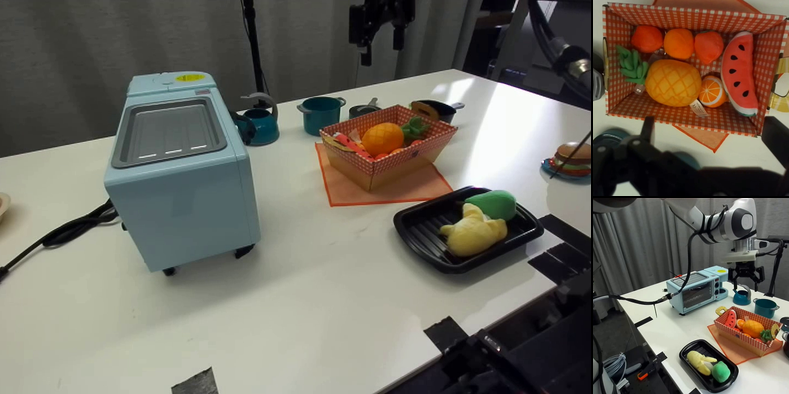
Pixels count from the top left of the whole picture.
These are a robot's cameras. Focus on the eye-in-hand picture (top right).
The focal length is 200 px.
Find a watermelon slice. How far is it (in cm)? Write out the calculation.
Location: (740, 73)
Endpoints: (735, 35), (741, 114)
Size in pixels = sqrt((741 - 735)^2 + (114 - 35)^2) = 79 px
Physical size ≈ 13.1 cm
Depth = focal length * physical size / size in pixels = 200 * 13.1 / 79 = 33.2 cm
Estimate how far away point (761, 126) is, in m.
0.31
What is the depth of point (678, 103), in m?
0.35
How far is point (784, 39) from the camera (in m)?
0.27
